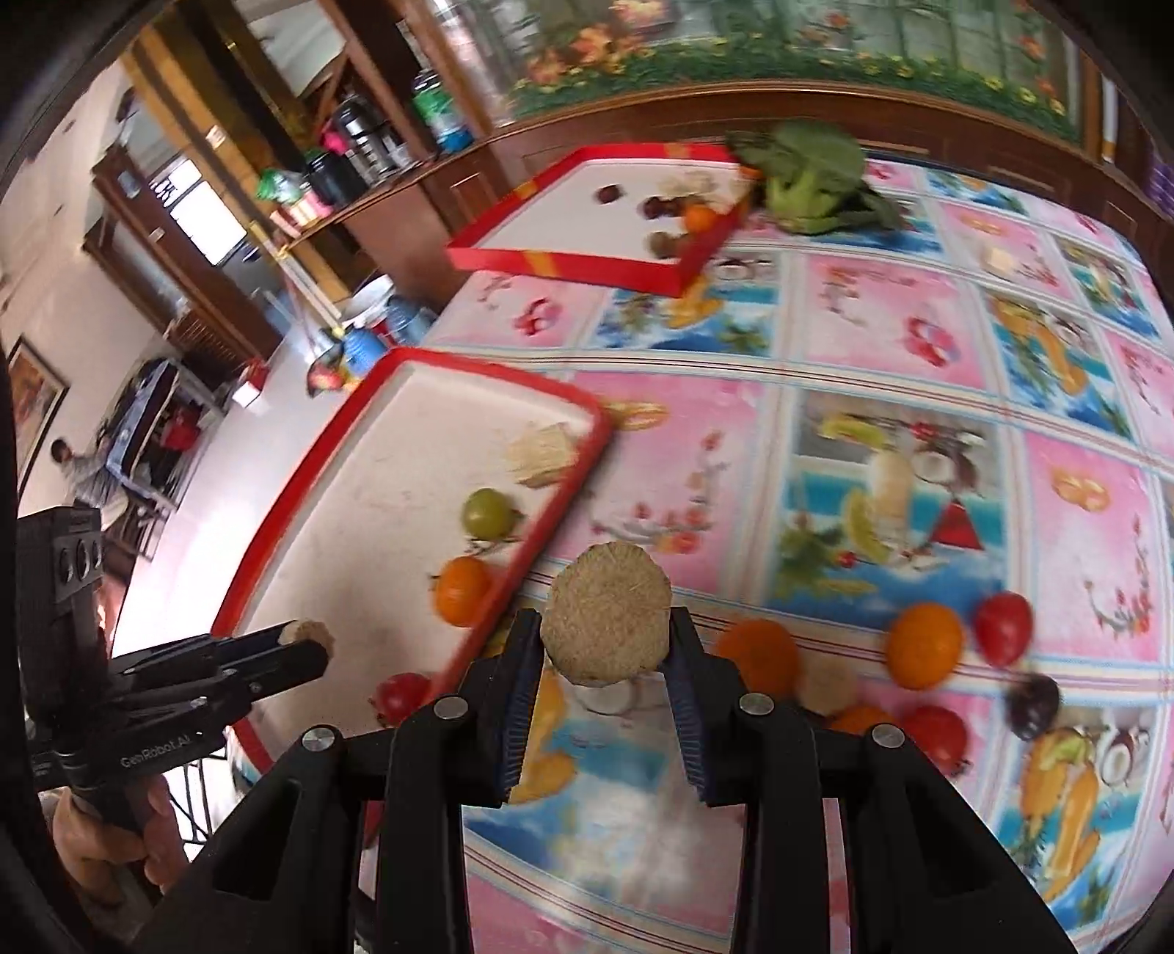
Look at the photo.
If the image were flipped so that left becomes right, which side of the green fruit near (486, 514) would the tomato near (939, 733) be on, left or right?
Left.

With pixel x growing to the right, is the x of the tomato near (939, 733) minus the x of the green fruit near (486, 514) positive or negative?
Positive.

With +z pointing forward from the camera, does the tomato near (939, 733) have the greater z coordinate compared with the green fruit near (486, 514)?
No.

